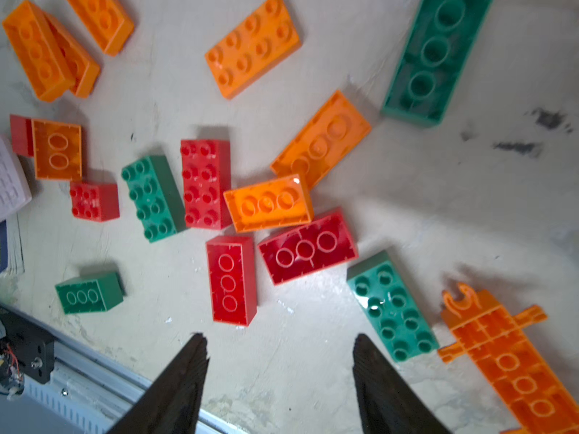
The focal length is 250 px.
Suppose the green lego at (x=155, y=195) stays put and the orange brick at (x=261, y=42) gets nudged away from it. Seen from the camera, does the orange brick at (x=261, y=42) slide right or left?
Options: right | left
right
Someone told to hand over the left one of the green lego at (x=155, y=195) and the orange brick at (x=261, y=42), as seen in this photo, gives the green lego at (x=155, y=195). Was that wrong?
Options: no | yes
no
